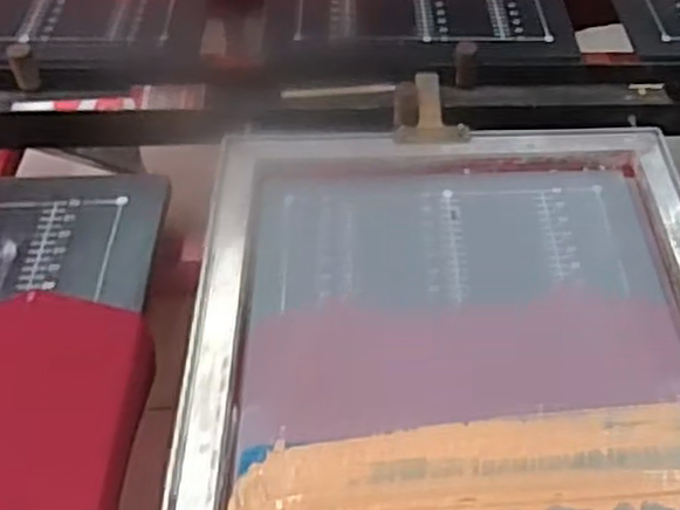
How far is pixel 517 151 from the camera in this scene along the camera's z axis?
83.3 centimetres

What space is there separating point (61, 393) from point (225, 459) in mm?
147

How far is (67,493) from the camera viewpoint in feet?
2.143

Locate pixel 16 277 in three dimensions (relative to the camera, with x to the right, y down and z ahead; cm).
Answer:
(-27.6, 1.5, 78.5)

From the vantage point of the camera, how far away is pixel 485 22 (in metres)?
1.010

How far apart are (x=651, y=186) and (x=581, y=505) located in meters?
0.337

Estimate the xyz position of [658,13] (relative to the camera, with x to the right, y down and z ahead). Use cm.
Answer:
(42.6, -32.3, 102.0)

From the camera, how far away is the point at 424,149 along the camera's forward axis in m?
0.837

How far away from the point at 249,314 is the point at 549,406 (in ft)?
0.881

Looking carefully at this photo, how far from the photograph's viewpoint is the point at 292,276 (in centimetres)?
77.3

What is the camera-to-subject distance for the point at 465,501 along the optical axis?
0.628 m

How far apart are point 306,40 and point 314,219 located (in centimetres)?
29.1

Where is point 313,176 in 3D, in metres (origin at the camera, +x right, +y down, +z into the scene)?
(-0.024, -0.082, 0.844)

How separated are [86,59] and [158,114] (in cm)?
13.2

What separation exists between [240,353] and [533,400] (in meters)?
0.246

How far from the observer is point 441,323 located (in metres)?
0.726

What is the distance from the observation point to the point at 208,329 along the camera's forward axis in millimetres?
711

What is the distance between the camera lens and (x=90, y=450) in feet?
2.208
